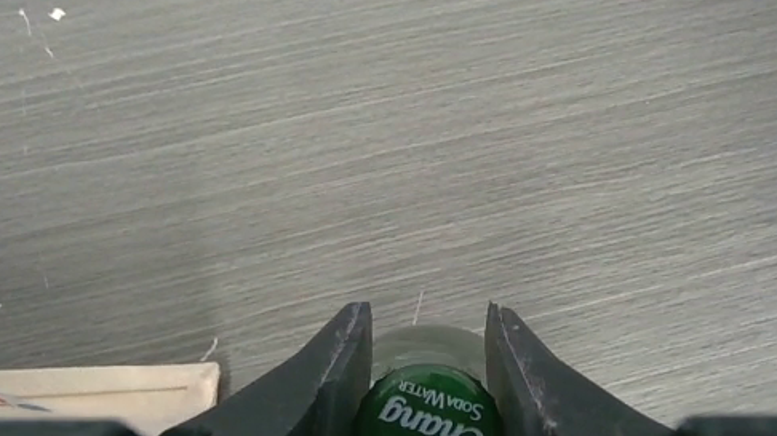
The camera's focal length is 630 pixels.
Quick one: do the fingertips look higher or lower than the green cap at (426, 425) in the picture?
Higher.

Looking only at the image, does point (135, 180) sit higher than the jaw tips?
Yes.

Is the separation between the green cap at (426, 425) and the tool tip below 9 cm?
Yes.

